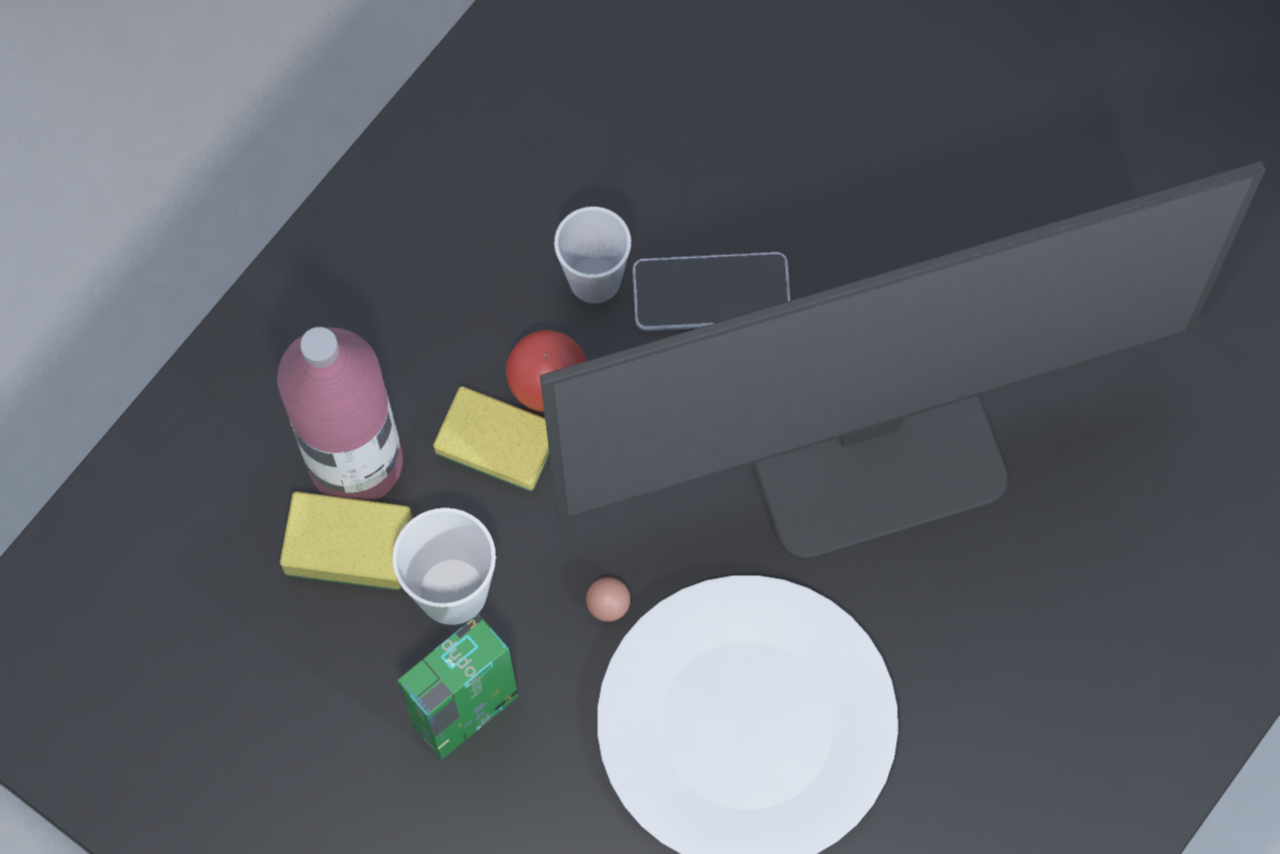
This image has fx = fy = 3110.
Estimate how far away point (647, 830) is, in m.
2.736
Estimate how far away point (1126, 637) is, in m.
2.811
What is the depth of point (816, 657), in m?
2.800
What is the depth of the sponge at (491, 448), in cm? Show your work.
Real size ≈ 6.8 cm
Edge pixels: (482, 472), (508, 405)
Size in the image = sqrt((508 - 482)^2 + (472 - 405)^2) = 72 px
Distance from the camera = focal length * real size / size in the image = 3110 * 6.8 / 72 = 293.7 cm
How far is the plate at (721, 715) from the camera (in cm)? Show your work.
Real size ≈ 26.6 cm
Edge pixels: (598, 715), (896, 715)
Size in the image = 896 - 598 = 298 px
Distance from the camera = focal length * real size / size in the image = 3110 * 26.6 / 298 = 277.6 cm
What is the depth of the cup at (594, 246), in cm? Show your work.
Real size ≈ 8.6 cm
Edge pixels: (579, 210), (614, 294)
Size in the image = sqrt((614 - 579)^2 + (294 - 210)^2) = 91 px
Distance from the camera = focal length * real size / size in the image = 3110 * 8.6 / 91 = 293.9 cm
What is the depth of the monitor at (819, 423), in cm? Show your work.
Real size ≈ 60.2 cm
Edge pixels: (555, 502), (1201, 310)
Size in the image = sqrt((1201 - 555)^2 + (502 - 310)^2) = 674 px
Distance from the camera = focal length * real size / size in the image = 3110 * 60.2 / 674 = 277.8 cm
